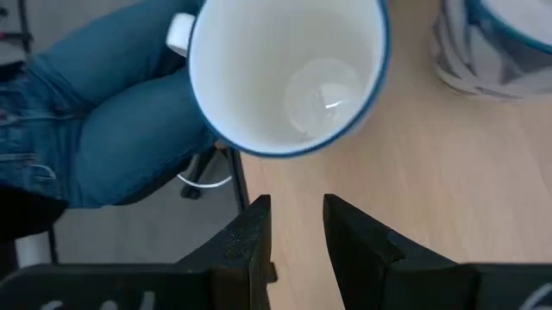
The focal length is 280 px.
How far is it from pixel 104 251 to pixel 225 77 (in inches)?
63.47

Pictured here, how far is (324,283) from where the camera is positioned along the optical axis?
0.21 metres

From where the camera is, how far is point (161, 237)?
4.300 feet

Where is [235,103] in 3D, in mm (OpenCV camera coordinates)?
(-17, -23, 121)

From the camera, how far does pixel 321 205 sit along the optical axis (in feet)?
0.68

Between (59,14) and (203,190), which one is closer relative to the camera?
(203,190)

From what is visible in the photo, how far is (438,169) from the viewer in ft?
0.60

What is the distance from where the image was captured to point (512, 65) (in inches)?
3.80

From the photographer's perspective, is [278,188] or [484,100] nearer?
[484,100]

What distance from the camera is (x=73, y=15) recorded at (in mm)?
1380

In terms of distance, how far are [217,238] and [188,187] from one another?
123.8cm

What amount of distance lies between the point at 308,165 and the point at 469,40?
0.417 ft

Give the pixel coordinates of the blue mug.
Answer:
(289, 73)

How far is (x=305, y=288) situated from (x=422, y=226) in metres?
0.10

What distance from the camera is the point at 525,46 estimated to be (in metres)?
0.08

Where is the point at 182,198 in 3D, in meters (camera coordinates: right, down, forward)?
(-0.416, 0.189, 1.273)

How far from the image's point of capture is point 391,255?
0.06 meters
